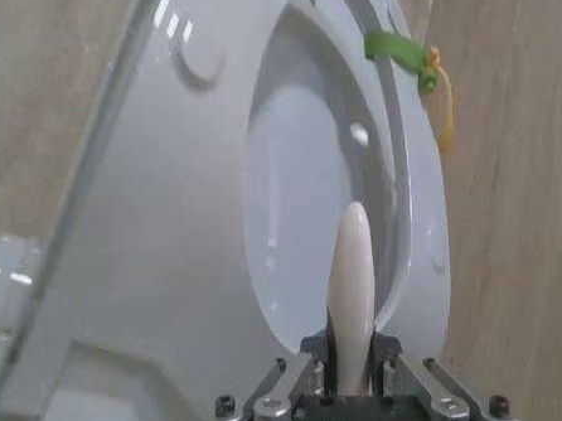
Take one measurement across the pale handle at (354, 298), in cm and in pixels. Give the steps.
Real size: about 2.2 cm
Edges: (328, 298), (374, 298)
Size in pixels = 374 - 328 = 46 px
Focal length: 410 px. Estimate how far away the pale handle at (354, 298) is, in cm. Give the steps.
Distance from the camera = focal length * real size / size in pixels = 410 * 2.2 / 46 = 19.6 cm
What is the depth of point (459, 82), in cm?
99.9
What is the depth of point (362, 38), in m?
0.49
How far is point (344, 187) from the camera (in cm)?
50.7
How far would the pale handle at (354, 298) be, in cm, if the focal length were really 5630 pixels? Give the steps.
Distance from the camera = focal length * real size / size in pixels = 5630 * 2.2 / 46 = 269.3 cm
